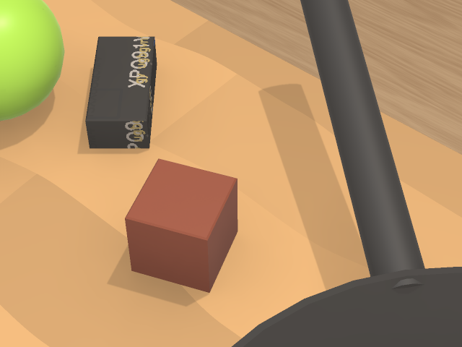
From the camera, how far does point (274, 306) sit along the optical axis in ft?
1.444

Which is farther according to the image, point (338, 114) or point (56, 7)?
point (56, 7)

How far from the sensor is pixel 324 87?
45.5 centimetres

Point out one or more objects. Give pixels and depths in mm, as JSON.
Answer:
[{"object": "block", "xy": [182, 225], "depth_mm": 424}]

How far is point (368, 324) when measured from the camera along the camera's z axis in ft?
1.300

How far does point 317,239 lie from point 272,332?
93mm

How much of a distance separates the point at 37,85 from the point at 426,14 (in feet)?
4.986

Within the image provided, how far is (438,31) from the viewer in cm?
188.5

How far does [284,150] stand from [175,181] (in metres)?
0.083

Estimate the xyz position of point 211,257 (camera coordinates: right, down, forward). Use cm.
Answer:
(-0.8, 3.5, 43.3)

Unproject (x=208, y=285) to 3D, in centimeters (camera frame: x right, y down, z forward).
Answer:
(-0.9, 4.8, 44.1)

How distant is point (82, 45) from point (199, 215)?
0.572 ft

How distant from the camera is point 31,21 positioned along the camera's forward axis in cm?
48.6

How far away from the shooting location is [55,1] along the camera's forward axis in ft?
1.934

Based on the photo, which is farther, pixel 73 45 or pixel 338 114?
pixel 73 45

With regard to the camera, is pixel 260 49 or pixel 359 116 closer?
pixel 359 116

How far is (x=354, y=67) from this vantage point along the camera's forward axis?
450 millimetres

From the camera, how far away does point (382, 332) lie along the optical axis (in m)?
0.398
